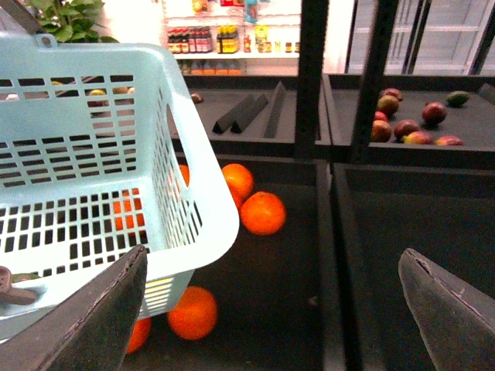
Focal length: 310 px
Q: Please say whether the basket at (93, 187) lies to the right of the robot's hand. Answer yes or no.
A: no
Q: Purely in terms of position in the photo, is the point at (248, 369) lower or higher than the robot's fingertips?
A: lower
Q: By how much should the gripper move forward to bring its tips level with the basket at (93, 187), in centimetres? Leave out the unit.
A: 29.9
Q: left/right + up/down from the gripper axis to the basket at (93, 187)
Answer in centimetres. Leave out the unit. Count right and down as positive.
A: -22.6, 14.5
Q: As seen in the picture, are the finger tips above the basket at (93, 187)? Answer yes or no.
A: no
